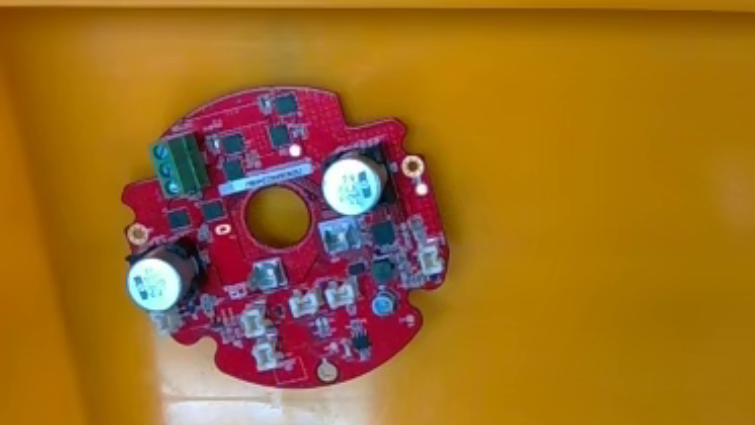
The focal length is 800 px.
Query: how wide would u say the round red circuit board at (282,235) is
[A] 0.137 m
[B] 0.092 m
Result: B
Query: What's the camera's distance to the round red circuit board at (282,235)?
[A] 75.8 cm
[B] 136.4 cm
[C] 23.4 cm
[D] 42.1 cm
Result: C
